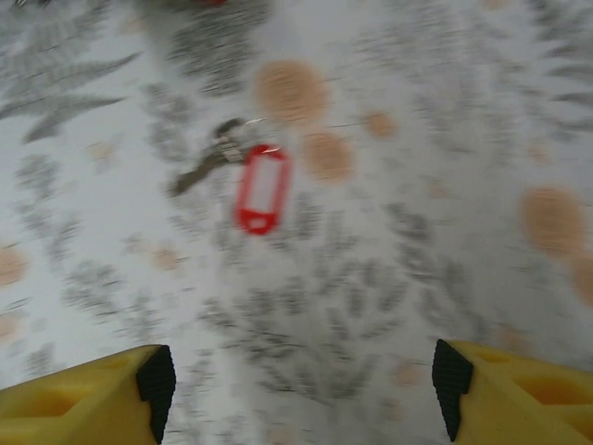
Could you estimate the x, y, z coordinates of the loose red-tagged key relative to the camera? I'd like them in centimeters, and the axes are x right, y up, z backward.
[-1.9, 1.9, -18.5]
